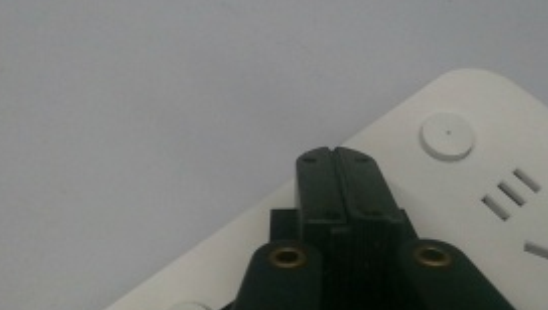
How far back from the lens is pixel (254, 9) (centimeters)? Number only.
18.8
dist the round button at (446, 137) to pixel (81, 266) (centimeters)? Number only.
11.2
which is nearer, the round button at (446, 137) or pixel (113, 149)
round button at (446, 137)
